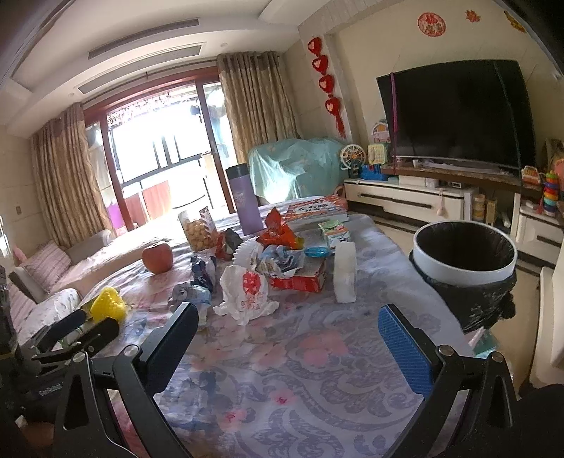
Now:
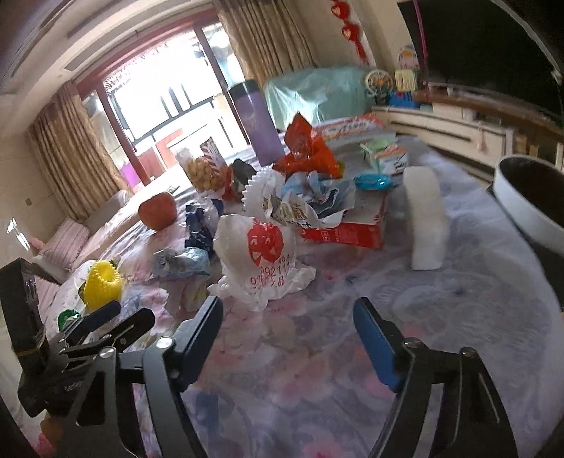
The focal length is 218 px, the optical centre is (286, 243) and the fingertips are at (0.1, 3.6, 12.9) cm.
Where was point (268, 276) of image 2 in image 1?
[251, 303]
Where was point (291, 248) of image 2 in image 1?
[265, 288]
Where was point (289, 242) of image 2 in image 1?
[264, 284]
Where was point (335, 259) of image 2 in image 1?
[291, 298]
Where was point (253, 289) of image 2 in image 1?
[242, 309]
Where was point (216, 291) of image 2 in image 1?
[219, 310]
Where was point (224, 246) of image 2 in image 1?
[228, 283]
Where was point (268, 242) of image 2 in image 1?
[252, 283]
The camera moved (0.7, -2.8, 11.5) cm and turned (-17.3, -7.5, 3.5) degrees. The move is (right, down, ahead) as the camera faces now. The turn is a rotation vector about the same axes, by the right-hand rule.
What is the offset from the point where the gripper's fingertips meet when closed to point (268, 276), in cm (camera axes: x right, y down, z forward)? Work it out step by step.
Match in image 1: (251, 303)
Lens distortion: too large to triangulate
Estimated depth ≈ 15.2 cm
Right of the camera = (x - centre x) × depth / focal length = (268 - 286) × 15.2 / 218 = -1.3 cm
Down from the camera = (y - centre y) × depth / focal length = (276 - 243) × 15.2 / 218 = 2.3 cm
Offset = (right, down, depth) - fingertips = (-1.3, 2.3, 15.2) - (0.1, 3.6, 12.9) = (-1.4, -1.3, 2.3) cm
Between the fingers? no
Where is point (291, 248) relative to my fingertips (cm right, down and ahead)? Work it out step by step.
Match in image 1: (265, 288)
Lens distortion: too large to triangulate
Estimated depth ≈ 15.5 cm
Right of the camera = (x - centre x) × depth / focal length = (291 - 286) × 15.5 / 218 = 0.4 cm
Down from the camera = (y - centre y) × depth / focal length = (248 - 243) × 15.5 / 218 = 0.4 cm
Offset = (right, down, depth) - fingertips = (0.4, 0.4, 15.5) - (0.1, 3.6, 12.9) = (0.3, -3.2, 2.6) cm
Between the fingers? no
